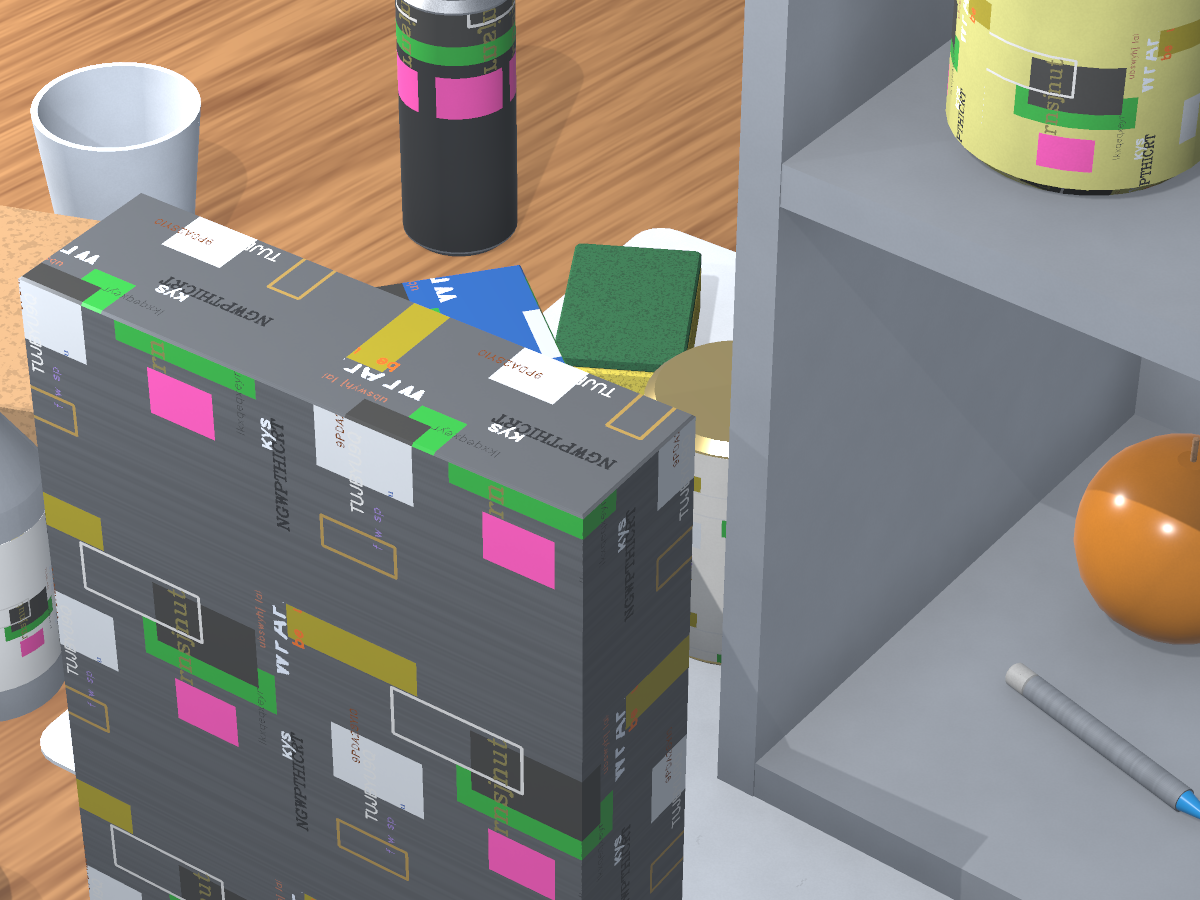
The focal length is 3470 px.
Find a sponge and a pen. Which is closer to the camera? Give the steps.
Sponge: pixel (629, 311), depth: about 149.7 cm
Pen: pixel (1103, 740), depth: about 129.0 cm
Comparison: 129.0 < 149.7
Closer: pen
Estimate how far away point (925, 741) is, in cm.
130.2
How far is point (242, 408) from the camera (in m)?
0.99
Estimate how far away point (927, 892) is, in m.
1.26
